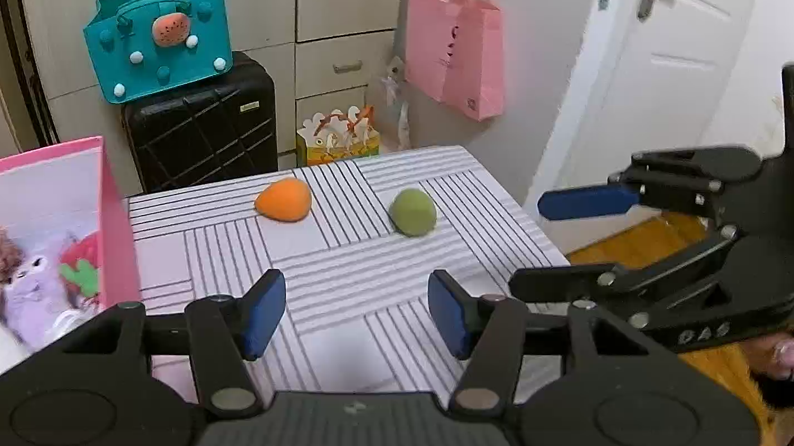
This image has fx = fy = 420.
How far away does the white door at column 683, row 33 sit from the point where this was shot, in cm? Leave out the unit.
77.3

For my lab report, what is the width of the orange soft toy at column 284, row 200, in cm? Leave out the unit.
5.4

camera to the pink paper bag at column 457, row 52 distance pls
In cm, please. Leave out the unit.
93.8

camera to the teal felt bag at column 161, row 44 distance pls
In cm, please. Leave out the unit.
73.2

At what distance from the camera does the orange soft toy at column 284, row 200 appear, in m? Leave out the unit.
0.380

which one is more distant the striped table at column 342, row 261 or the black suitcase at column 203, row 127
black suitcase

